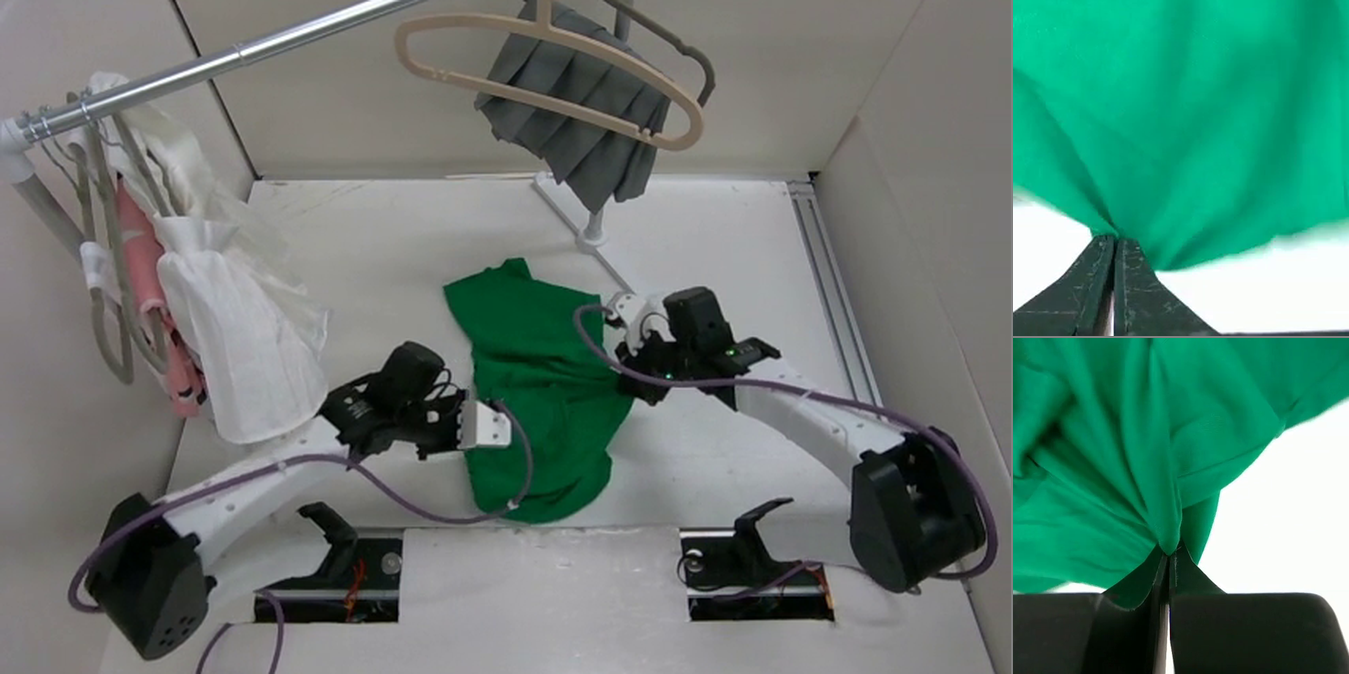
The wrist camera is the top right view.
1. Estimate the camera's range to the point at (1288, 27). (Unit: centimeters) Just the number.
17.7
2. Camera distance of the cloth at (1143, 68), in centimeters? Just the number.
17.8
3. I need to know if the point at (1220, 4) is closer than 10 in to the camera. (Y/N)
Y
